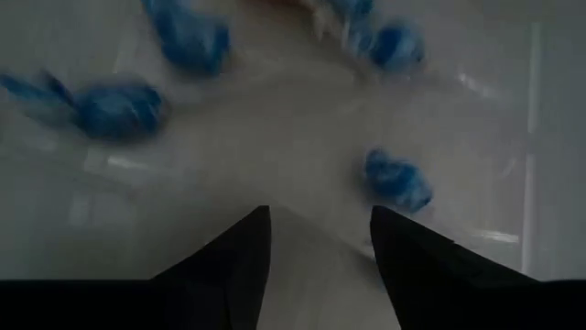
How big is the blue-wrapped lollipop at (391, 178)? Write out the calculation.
True size ≈ 3.5 cm
Endpoints: (364, 165), (431, 199)
Apparent size = √((431 − 364)² + (199 − 165)²) = 75 px
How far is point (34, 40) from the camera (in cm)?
10.2
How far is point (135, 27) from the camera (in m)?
0.11
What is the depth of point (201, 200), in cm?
11.4
